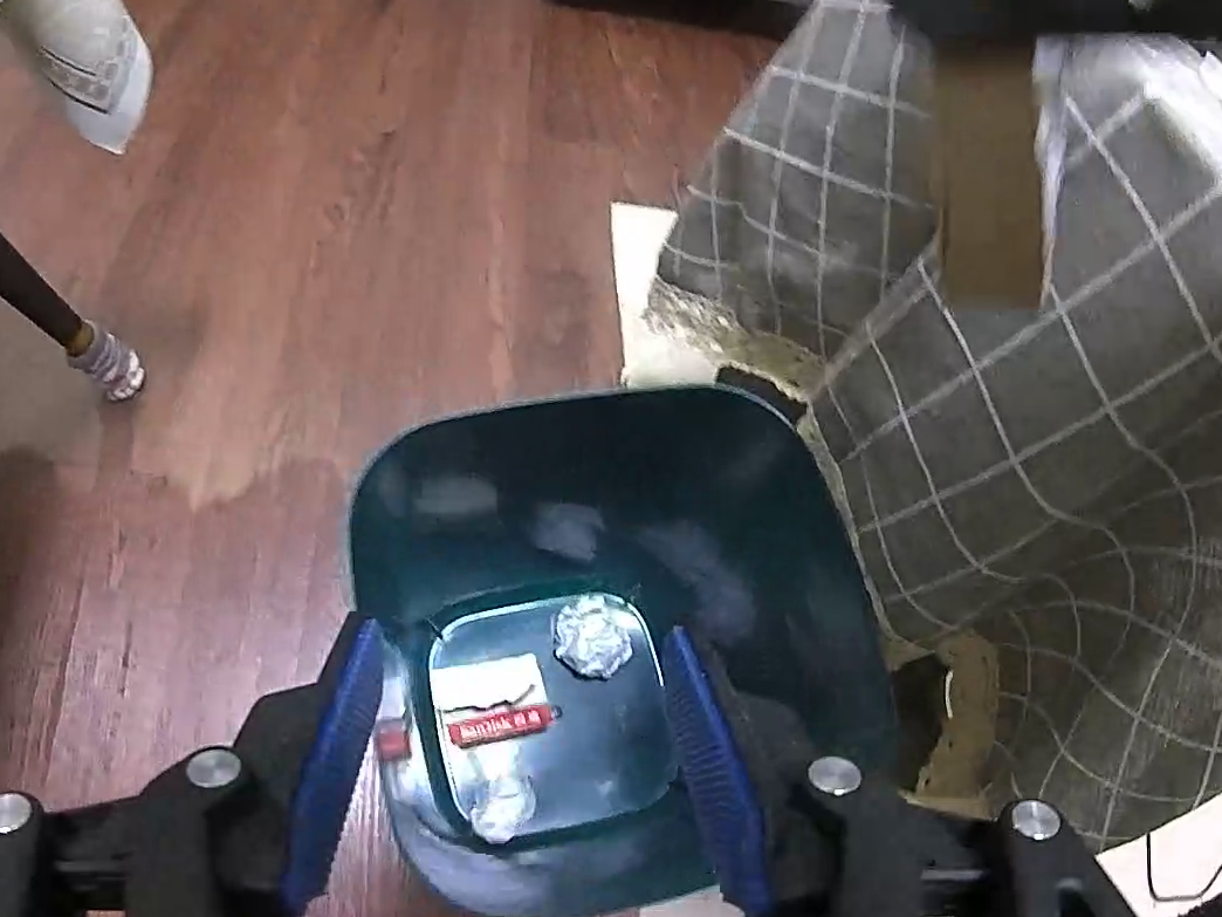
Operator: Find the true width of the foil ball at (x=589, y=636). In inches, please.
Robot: 2.6
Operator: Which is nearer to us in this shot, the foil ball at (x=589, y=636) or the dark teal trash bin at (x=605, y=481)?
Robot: dark teal trash bin
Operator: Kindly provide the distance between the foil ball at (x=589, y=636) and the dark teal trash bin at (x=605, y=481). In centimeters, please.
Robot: 17.3
